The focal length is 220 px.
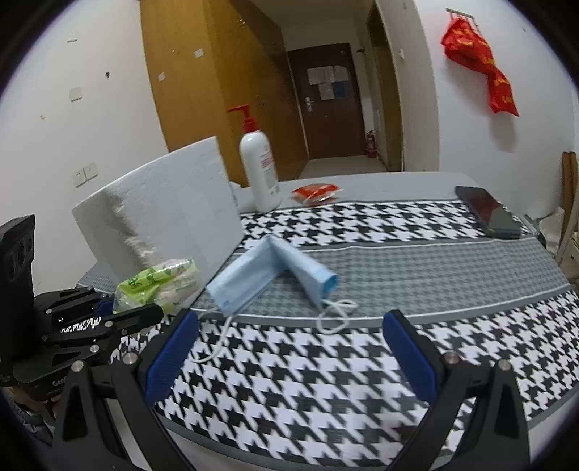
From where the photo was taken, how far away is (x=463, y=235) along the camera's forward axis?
0.763 ft

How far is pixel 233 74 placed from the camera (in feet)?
4.04

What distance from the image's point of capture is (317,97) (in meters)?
3.03

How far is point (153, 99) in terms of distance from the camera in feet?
3.83

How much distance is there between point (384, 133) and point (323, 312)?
287.6 cm

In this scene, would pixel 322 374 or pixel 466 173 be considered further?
pixel 466 173

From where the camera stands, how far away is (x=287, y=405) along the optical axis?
130mm

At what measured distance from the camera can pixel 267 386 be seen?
14.5 centimetres

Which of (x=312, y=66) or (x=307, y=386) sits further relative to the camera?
(x=312, y=66)

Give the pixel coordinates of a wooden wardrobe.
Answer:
(188, 73)

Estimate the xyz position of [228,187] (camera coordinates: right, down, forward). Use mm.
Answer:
(-85, -82, 290)

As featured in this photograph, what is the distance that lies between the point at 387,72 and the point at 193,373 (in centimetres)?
287.0

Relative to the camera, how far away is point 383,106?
2096 mm

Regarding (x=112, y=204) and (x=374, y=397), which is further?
(x=112, y=204)

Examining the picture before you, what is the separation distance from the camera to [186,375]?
0.16 m

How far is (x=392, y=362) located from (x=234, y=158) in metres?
1.50

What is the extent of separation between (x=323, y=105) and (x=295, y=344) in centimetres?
382.5

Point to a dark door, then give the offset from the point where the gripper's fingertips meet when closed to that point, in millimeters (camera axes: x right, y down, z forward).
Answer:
(326, 101), offset (595, -2412, 2923)

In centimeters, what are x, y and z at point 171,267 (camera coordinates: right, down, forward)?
(-9.2, 1.6, 15.5)
